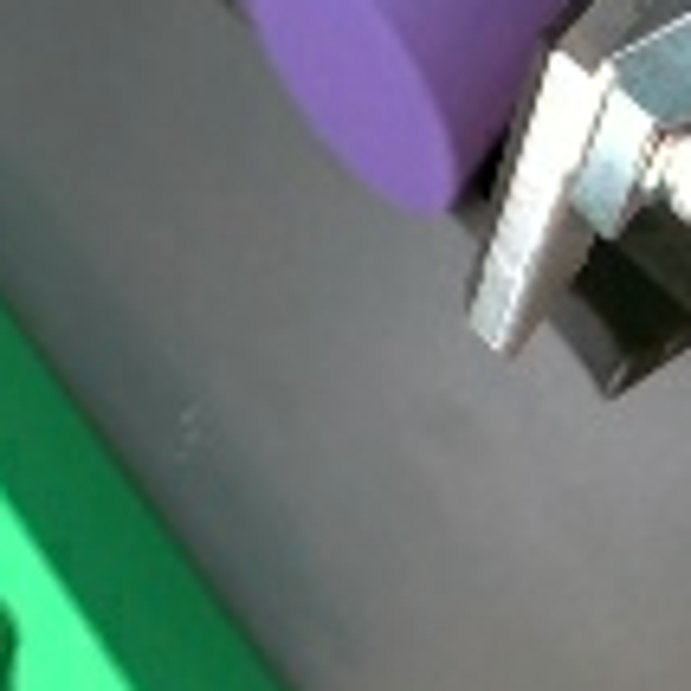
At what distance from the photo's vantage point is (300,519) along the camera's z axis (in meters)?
0.289

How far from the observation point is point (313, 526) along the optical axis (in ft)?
0.942

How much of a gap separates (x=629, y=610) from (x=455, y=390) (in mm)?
56

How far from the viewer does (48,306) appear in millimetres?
327

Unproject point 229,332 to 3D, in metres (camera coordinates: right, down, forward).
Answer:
(-0.034, -0.003, 0.296)

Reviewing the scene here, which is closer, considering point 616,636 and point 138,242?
point 616,636

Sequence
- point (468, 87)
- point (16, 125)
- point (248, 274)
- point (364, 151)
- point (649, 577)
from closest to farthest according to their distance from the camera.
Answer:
point (468, 87)
point (364, 151)
point (649, 577)
point (248, 274)
point (16, 125)

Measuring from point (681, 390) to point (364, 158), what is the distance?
9.3cm

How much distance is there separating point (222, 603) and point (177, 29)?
130mm

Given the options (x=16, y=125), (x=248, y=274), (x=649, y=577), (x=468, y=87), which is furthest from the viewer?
(x=16, y=125)

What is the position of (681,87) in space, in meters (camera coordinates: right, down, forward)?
(0.032, -0.019, 0.101)

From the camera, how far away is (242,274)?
0.293m

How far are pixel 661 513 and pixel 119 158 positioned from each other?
0.566ft

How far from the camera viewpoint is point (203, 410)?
0.302m

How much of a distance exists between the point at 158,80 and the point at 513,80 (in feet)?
0.511

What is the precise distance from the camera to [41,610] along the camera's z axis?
270mm

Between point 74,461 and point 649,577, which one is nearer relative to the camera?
point 649,577

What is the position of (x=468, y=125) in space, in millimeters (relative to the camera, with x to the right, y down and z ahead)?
(20, -27, 169)

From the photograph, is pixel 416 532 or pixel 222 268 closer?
pixel 416 532

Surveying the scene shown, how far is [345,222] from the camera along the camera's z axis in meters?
0.277

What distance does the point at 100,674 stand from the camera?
26.2 cm

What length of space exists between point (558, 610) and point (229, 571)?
96 mm

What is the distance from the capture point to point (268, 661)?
0.297 m
